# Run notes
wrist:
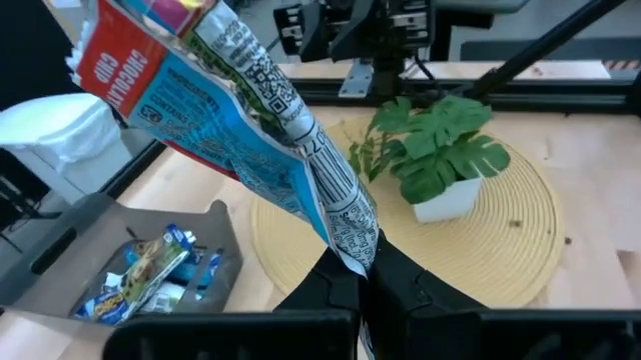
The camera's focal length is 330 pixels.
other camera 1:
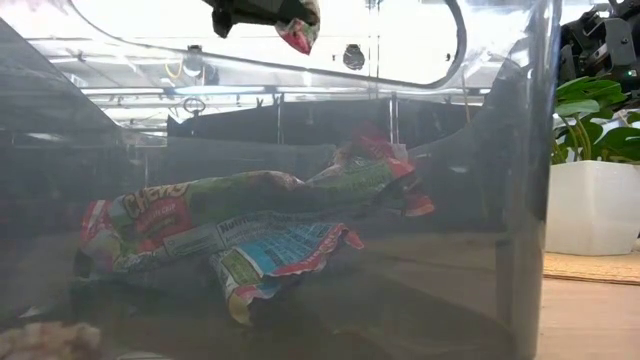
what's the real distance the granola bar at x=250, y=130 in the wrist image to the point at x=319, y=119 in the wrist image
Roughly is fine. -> 510 millimetres
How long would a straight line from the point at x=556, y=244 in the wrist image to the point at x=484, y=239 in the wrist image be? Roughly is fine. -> 69 millimetres
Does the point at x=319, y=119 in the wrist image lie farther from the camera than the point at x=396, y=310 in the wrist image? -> yes
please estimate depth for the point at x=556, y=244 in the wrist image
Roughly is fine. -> 335 millimetres
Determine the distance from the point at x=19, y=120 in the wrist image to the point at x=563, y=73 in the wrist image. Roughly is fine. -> 1942 millimetres
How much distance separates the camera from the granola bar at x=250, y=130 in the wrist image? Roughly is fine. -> 75 millimetres
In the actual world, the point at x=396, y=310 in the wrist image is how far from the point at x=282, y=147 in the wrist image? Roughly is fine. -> 44 millimetres
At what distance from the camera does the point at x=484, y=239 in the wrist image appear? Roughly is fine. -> 352 millimetres
